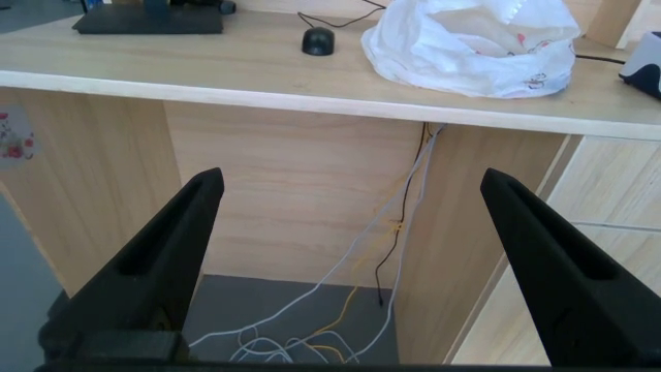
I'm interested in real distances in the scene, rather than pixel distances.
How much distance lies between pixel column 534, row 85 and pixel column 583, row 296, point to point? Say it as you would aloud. Forty centimetres
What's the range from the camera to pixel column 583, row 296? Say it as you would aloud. Eight centimetres
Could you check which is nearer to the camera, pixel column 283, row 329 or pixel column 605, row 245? Pixel column 605, row 245
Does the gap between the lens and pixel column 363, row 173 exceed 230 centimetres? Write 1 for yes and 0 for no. 0
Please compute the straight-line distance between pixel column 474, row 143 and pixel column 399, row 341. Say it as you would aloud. Seventy-one centimetres
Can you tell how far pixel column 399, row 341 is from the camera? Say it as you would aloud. One hundred seven centimetres
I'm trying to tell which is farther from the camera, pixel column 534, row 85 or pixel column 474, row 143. Pixel column 474, row 143
